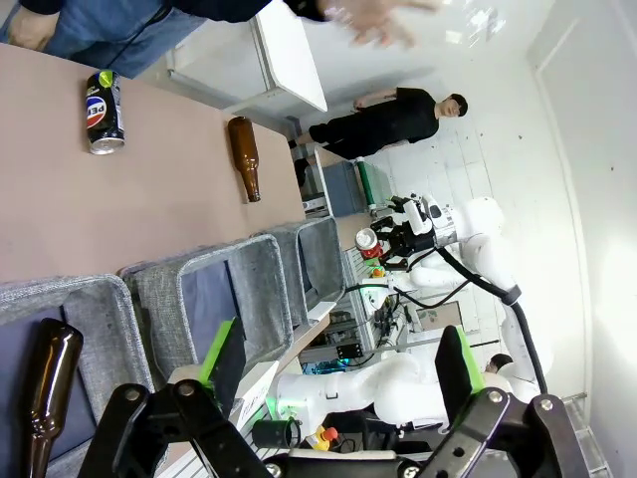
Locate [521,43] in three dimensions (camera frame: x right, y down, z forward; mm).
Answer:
(2080, -2064, 2889)

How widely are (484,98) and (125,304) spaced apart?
13.354 ft

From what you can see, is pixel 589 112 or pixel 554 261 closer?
pixel 589 112

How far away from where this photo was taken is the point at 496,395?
0.293ft

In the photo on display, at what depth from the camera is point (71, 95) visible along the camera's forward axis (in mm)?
395

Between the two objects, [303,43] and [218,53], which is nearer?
[303,43]

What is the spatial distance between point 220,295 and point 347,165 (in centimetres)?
152.8

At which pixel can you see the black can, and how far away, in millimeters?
(105, 98), 407 millimeters

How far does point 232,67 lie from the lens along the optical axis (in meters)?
2.198

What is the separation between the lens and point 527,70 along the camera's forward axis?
3240 millimetres

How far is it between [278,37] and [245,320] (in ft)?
3.643

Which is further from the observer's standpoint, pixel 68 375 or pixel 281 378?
pixel 281 378

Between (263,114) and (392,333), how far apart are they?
2270 millimetres

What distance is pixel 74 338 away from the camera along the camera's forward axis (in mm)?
305

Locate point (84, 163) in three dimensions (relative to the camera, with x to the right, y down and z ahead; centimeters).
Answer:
(-31.9, -11.0, 41.2)

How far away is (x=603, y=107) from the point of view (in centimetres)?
224.1

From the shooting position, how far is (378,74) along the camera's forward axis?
128.41 inches

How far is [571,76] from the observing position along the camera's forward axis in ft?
8.474
